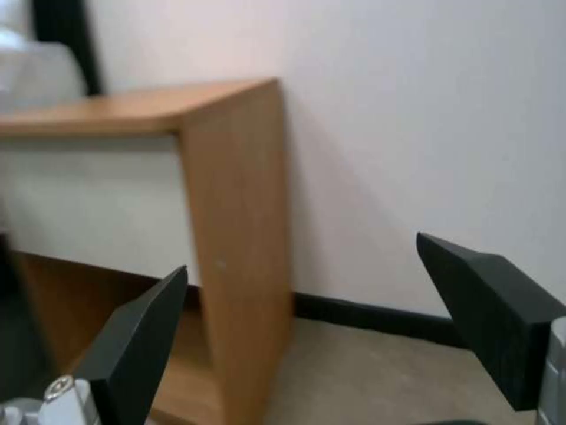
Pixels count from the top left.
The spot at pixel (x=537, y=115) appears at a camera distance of 46.3 cm.
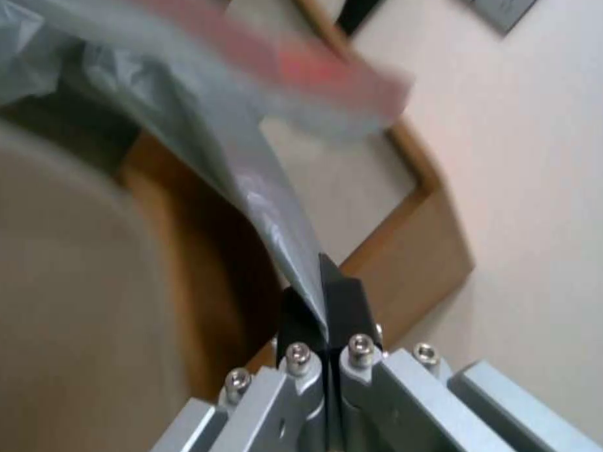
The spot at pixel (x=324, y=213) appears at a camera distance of 31.6 cm.
